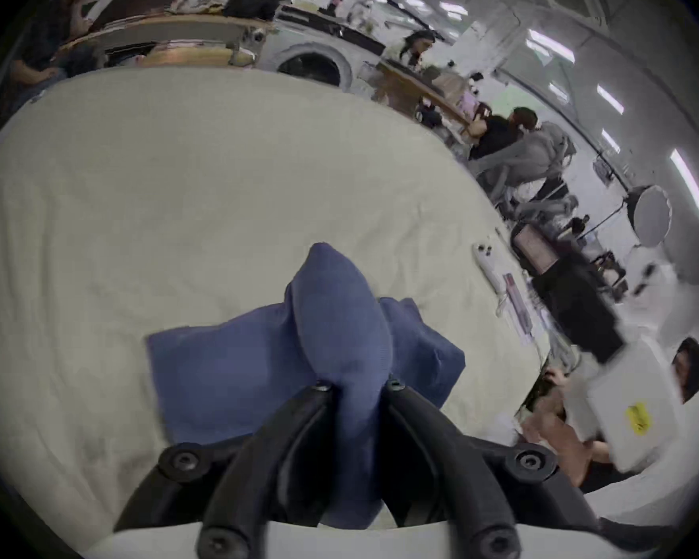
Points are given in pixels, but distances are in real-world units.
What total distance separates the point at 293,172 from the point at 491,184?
1252mm

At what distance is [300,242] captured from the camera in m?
0.258

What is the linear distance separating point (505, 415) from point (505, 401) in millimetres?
27

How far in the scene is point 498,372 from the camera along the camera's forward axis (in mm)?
324

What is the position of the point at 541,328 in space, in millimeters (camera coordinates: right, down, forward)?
(562, 152, 500)

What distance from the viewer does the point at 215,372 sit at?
0.448ft

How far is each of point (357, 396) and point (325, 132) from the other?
0.499 meters

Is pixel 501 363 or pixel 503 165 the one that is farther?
pixel 503 165

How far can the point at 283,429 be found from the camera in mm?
63

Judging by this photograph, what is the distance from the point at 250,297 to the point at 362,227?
0.188 m

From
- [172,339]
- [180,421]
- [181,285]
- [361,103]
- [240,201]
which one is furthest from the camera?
[361,103]

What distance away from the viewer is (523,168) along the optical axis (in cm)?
90.1

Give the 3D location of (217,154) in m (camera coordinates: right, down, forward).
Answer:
(-0.192, -0.177, 0.256)

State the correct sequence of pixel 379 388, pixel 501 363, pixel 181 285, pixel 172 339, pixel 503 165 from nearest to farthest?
pixel 379 388, pixel 172 339, pixel 181 285, pixel 501 363, pixel 503 165

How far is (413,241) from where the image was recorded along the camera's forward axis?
36.6cm

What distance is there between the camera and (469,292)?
15.01 inches

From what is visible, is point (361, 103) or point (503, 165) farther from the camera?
point (503, 165)

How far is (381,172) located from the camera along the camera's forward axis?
436 millimetres

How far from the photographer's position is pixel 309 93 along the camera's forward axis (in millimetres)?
533

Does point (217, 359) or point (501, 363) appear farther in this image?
point (501, 363)

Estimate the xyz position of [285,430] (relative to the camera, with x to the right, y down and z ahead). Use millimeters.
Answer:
(-21, 50, 63)

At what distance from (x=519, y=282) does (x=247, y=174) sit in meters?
0.723

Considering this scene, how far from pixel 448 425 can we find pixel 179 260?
24.1cm
